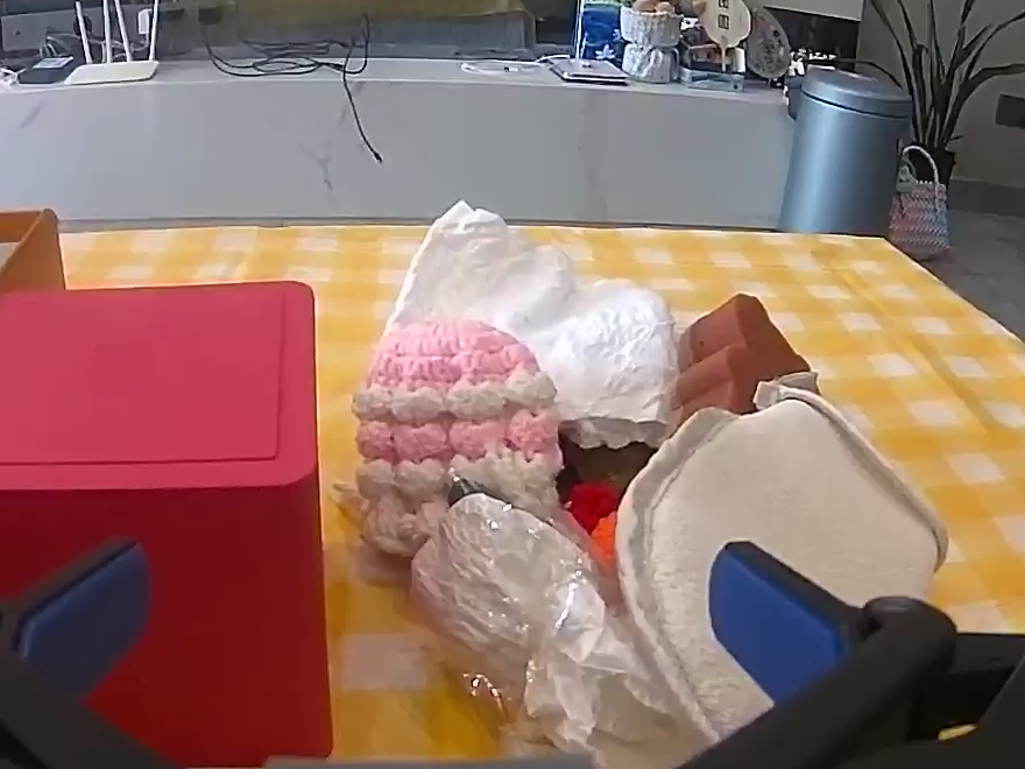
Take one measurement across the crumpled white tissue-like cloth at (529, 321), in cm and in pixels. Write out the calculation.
Real size: about 12.8 cm
Endpoints: (411, 263), (672, 393)
Apparent size = sqrt((672 - 411)^2 + (393 - 263)^2) = 292 px
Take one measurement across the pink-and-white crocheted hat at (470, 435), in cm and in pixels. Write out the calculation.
Real size: about 7.6 cm
Endpoints: (355, 439), (559, 433)
Apparent size = sqrt((559 - 355)^2 + (439 - 433)^2) = 204 px
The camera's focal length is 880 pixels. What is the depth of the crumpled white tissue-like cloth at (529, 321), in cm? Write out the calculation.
Distance = focal length * real size / apparent size = 880 * 12.8 / 292 = 38.6 cm
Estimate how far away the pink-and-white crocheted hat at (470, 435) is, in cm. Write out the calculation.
Distance = focal length * real size / apparent size = 880 * 7.6 / 204 = 32.8 cm
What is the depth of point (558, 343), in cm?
35.9
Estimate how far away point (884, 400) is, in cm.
43.0
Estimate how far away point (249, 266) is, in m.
0.550
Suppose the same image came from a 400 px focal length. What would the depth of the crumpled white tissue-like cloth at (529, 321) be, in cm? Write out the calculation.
Distance = focal length * real size / apparent size = 400 * 12.8 / 292 = 17.5 cm
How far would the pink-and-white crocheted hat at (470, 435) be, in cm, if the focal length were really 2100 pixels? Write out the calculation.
Distance = focal length * real size / apparent size = 2100 * 7.6 / 204 = 78.2 cm
